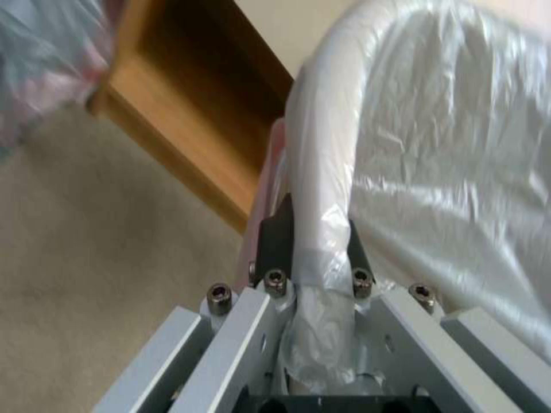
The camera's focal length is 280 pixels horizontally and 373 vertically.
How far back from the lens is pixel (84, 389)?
329 millimetres
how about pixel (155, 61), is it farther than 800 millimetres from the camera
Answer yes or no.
no
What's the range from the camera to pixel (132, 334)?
381 millimetres
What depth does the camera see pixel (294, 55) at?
324 millimetres
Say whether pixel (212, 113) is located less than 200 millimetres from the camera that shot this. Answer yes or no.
no
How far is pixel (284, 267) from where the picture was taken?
104 millimetres
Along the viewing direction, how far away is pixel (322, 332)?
91 millimetres
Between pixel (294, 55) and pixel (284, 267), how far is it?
265 millimetres
